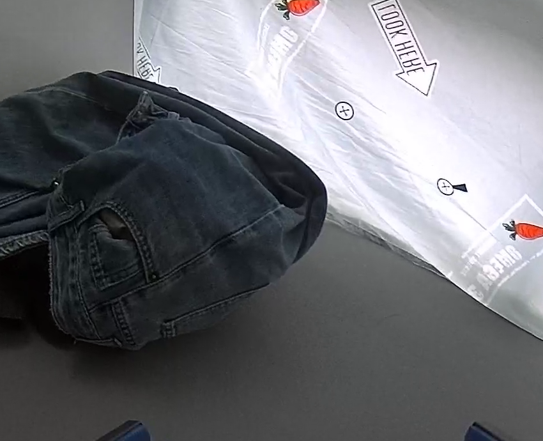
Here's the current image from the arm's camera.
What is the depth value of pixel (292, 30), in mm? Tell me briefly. 699 millimeters from the camera.
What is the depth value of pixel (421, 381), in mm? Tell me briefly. 533 millimeters from the camera.
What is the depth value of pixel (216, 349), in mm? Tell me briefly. 506 millimeters from the camera.
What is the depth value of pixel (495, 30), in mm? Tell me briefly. 550 millimeters from the camera.
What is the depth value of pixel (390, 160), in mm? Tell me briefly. 705 millimeters from the camera.
